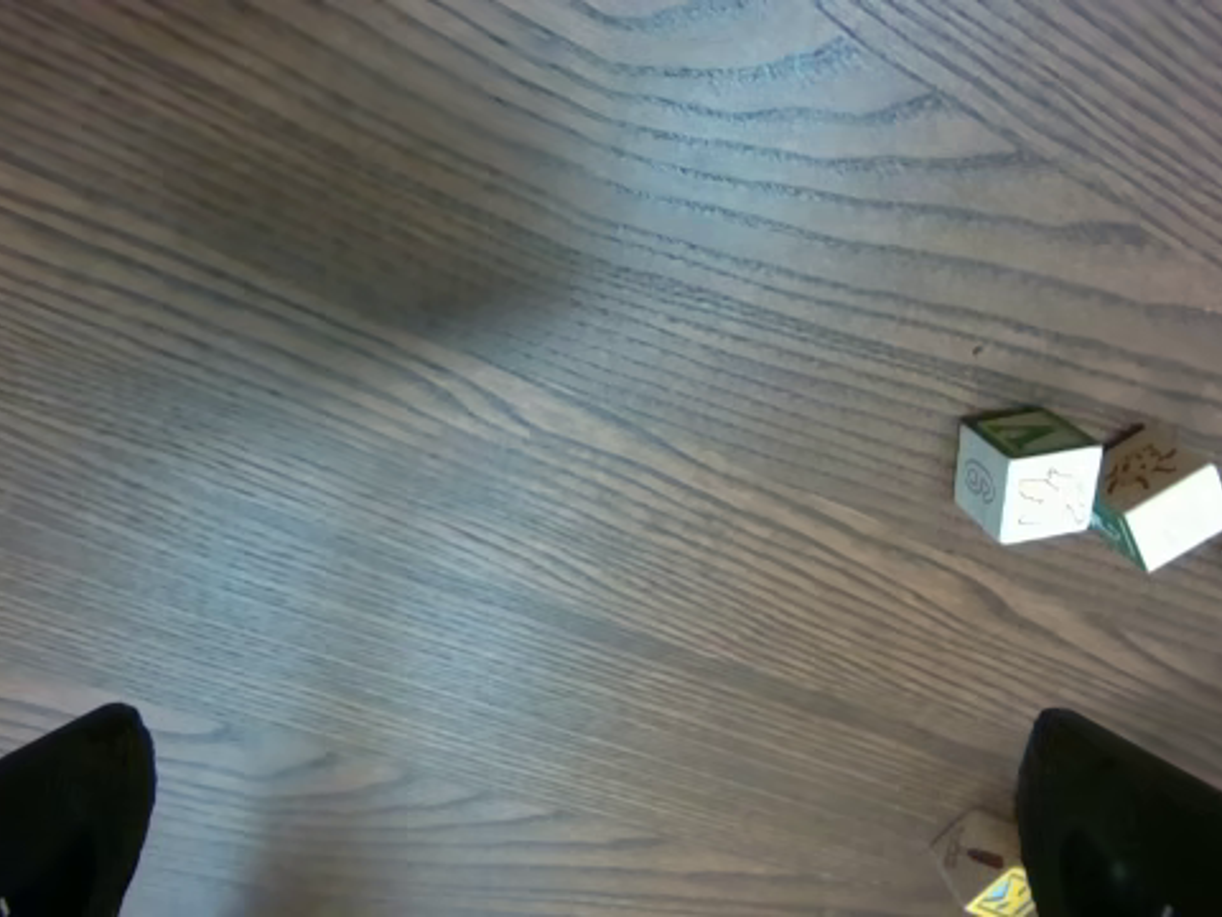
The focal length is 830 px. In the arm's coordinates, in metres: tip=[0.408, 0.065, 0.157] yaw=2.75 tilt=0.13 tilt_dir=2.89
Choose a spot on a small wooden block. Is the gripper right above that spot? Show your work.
Small wooden block: pixel (1162, 513)
Going straight down, the gripper lands at: (503, 340)
Error right in the picture ~ 0.207 m
Error up in the picture ~ -0.052 m
Picture right, in the arm's axes = (cos(yaw), sin(yaw)) = (cos(2.75), sin(2.75)) = (-0.924, 0.382)
Picture up, in the arm's axes = (-sin(yaw), cos(yaw)) = (-0.382, -0.924)
Move = error right * picture right + error up * picture up = 0.207 * (-0.924, 0.382) + (-0.052) * (-0.382, -0.924) = (-0.171, 0.127) m
New position = tip + move = (0.408, 0.065) + (-0.171, 0.127) = (0.237, 0.192) m
Length of the move = sqrt((-0.171)**2 + 0.127**2) = 0.213 m
Lined up (within 0.02 m)? 0.213 >= 0.02, so no
